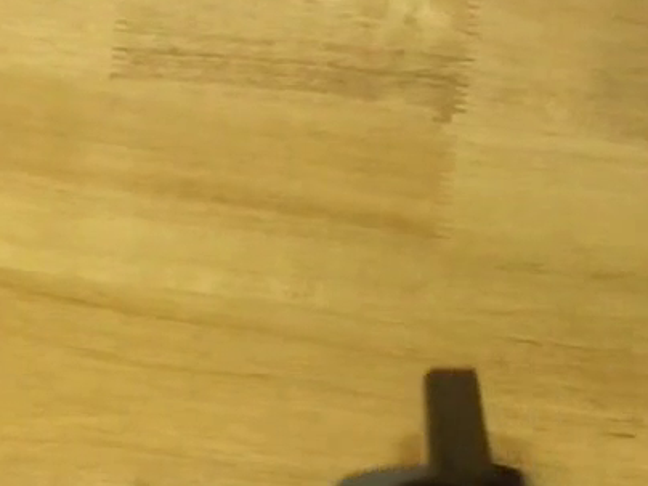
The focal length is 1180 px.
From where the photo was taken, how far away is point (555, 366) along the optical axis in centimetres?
46.5

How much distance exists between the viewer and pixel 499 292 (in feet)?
1.518

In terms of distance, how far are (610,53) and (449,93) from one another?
6.2 centimetres

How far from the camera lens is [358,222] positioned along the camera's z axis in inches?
18.23

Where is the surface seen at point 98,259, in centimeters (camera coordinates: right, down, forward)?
(-8.9, 0.7, 47.5)

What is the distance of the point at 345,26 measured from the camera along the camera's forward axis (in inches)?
17.78

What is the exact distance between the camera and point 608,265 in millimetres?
457

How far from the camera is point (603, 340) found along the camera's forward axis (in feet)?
1.515

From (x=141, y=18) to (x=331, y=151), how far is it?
88 mm

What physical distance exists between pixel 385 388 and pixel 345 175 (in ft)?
0.288

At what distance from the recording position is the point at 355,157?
0.459m

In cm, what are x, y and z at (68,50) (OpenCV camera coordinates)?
(-9.8, -7.3, 46.3)

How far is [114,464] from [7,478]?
4.6 cm

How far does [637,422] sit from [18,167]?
266 millimetres

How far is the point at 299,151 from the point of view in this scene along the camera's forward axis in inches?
18.15

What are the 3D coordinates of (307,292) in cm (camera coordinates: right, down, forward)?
(-0.6, 2.0, 47.0)

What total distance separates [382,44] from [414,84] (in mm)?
19

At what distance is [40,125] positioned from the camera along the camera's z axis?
18.45 inches
